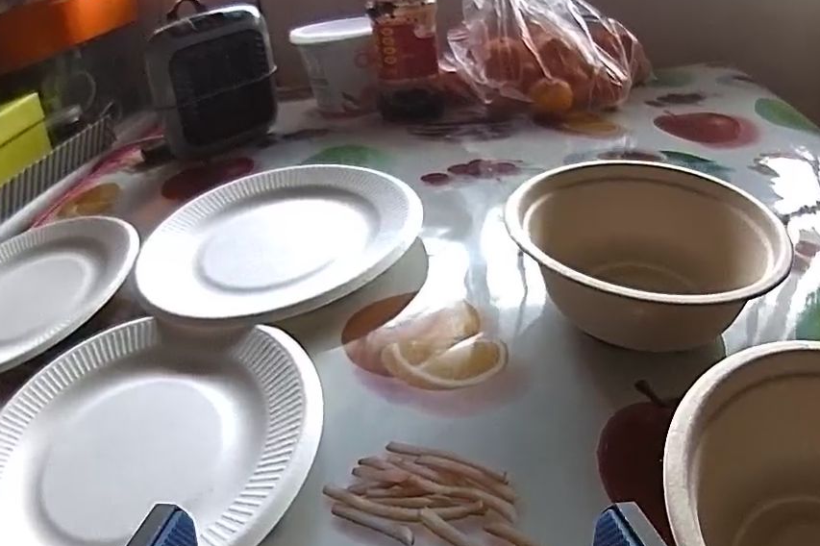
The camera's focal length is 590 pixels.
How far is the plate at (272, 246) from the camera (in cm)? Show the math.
Real size ≈ 17.2 cm
Edge pixels: (136, 281), (421, 205)
Apparent size = √((421 - 136)² + (281 - 205)²) = 295 px
Distance from the camera = focal length × real size / apparent size = 590 × 17.2 / 295 = 34.4 cm
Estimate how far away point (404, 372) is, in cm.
25.7
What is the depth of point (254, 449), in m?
0.226
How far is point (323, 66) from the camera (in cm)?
53.8
